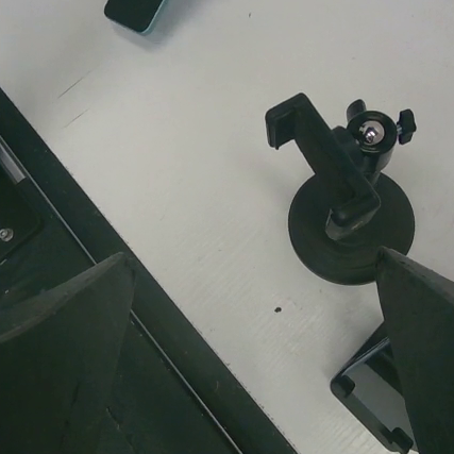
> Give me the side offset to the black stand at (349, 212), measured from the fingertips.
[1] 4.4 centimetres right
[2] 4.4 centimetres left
[1] 4.4 centimetres right
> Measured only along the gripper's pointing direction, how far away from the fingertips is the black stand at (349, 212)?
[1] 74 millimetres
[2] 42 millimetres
[2] 42 millimetres
